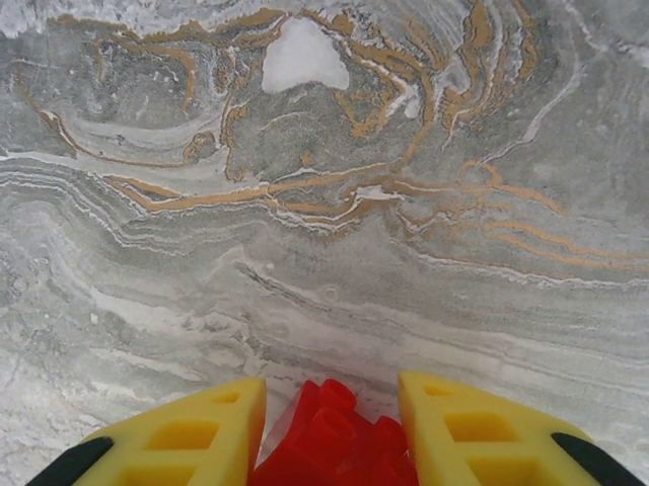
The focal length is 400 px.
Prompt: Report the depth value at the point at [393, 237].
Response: Approximately 97 millimetres.

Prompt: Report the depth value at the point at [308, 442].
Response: Approximately 83 millimetres.

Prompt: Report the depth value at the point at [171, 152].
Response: Approximately 102 millimetres.

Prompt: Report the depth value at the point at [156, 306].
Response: Approximately 107 millimetres.

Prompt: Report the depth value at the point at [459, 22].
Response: Approximately 91 millimetres.

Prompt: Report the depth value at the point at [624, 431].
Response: Approximately 95 millimetres.

